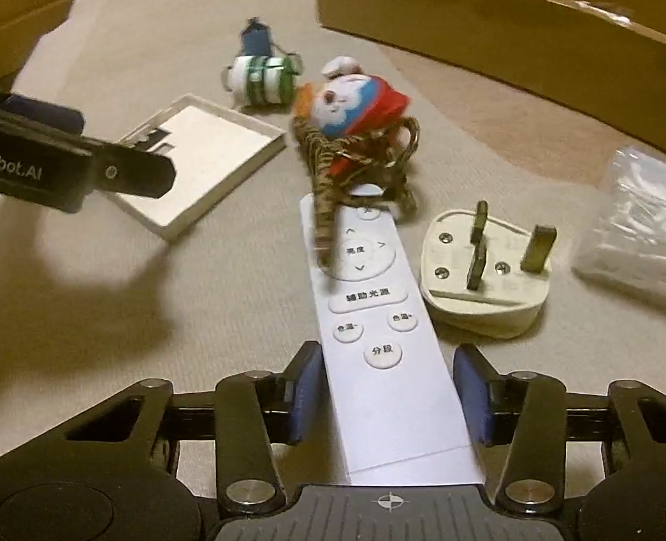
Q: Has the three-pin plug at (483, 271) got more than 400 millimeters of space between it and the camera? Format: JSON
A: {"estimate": false}
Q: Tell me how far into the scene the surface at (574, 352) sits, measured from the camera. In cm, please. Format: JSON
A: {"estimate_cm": 16.5}
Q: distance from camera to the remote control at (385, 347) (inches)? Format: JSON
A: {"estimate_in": 5.4}
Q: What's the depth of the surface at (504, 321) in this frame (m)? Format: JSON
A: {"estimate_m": 0.163}
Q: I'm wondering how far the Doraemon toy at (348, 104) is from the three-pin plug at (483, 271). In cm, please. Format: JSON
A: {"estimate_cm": 10.0}
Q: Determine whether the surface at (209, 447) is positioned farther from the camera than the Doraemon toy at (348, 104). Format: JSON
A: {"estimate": false}
